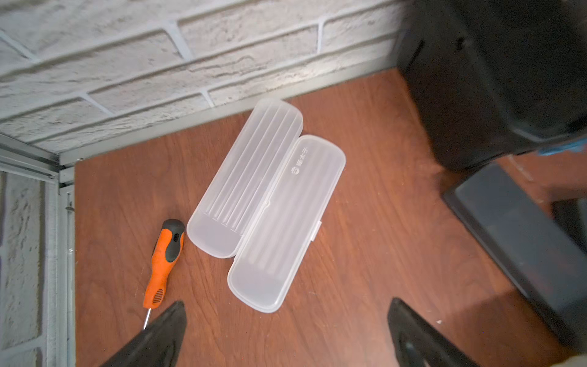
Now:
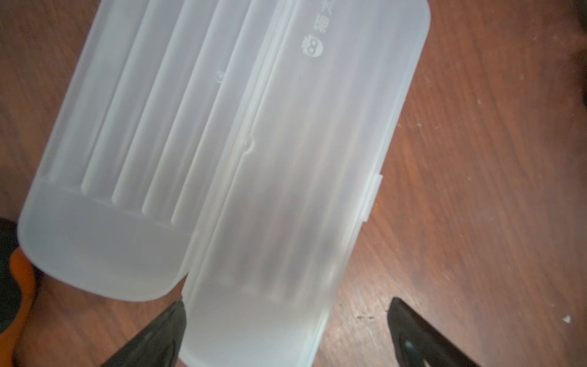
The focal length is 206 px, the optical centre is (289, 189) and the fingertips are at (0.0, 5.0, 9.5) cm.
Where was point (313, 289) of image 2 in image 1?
[288, 270]
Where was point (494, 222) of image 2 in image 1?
[388, 254]
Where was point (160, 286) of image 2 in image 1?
[226, 255]
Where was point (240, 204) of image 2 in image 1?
[262, 227]
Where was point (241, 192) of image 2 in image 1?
[262, 222]
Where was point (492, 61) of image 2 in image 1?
[385, 175]
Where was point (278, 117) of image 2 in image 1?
[280, 195]
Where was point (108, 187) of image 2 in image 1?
[216, 213]
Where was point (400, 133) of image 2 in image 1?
[337, 205]
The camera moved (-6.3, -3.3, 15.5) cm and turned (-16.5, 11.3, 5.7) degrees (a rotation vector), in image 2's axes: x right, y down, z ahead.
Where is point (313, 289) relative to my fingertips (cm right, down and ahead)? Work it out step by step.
Match in image 1: (288, 270)
Lens distortion: small
Without the rotation = (288, 270) rotated by (16.5, -11.3, -5.7) degrees = (253, 209)
Parallax in y = 209 − 289 = -80 px
Pixels from centre = 209 − 189 = 20 px
Depth = (focal length × move down − pixels from centre × move ahead) / parallax = (206 × (-3.3) − 20 × 15.5) / (-80) = (-679.8 − 310) / (-80) = -989.8 / (-80) = 12.4 cm
Right of the camera ≈ 1.4 cm
Down from the camera ≈ 5.6 cm
From the fingertips = (right, down, depth) − fingertips = (1.4, 5.6, 12.4) − (0.0, 5.0, 9.5) = (1.4, 0.6, 2.9) cm
Between the fingers? no
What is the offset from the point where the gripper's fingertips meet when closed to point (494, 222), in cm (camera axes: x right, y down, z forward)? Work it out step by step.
Match in image 1: (388, 254)
Lens distortion: small
Without the rotation = (388, 254) rotated by (16.5, -11.3, -5.7) degrees = (341, 183)
Parallax in x = 341 − 494 = -153 px
Pixels from centre = 341 − 289 = 52 px
Depth = (focal length × move right − pixels from centre × move ahead) / parallax = (206 × (-6.3) − 52 × 15.5) / (-153) = (-1297.8 − 806) / (-153) = -2103.8 / (-153) = 13.8 cm
Right of the camera ≈ 13.8 cm
Down from the camera ≈ 2.0 cm
From the fingertips = (right, down, depth) − fingertips = (13.8, 2.0, 13.8) − (0.0, 5.0, 9.5) = (13.8, -3.0, 4.3) cm
Between the fingers? no
